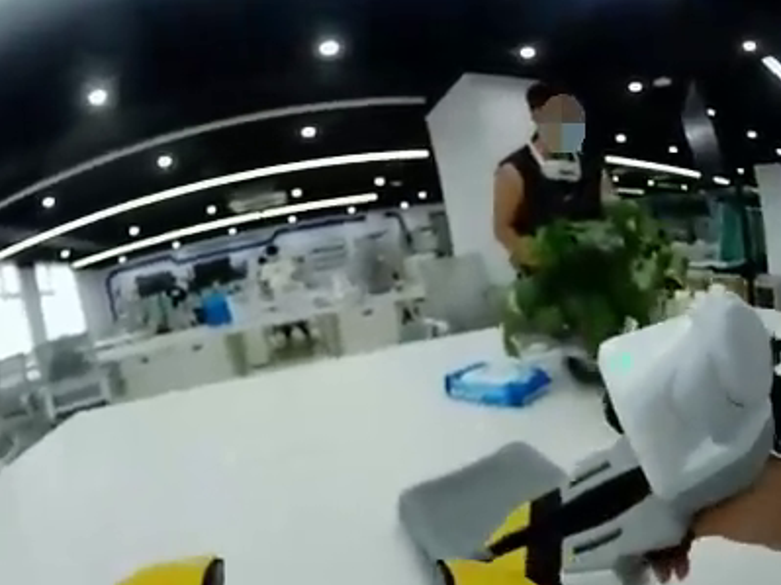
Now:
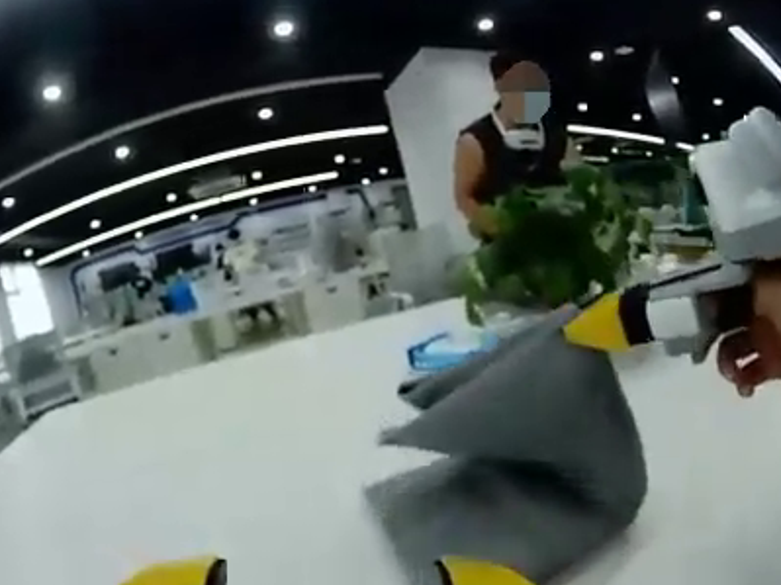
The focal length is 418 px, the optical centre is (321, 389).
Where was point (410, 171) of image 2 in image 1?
[448, 196]
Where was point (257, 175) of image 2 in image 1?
[297, 192]
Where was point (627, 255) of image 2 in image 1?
[662, 291]
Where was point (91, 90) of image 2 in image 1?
[134, 98]
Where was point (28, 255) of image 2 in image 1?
[65, 256]
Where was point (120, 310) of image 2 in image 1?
[154, 317]
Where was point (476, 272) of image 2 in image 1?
[515, 303]
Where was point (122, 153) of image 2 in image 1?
[164, 162]
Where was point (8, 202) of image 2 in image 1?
[48, 202]
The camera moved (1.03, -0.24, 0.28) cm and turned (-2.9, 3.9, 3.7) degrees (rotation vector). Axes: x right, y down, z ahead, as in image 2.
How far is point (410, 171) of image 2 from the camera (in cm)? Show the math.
Same point in image 1: (448, 196)
Lens distortion: too large to triangulate
Depth ≈ 391.5 cm
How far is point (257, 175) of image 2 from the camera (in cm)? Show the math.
Same point in image 1: (297, 192)
Lens distortion: too large to triangulate
Depth ≈ 535.8 cm
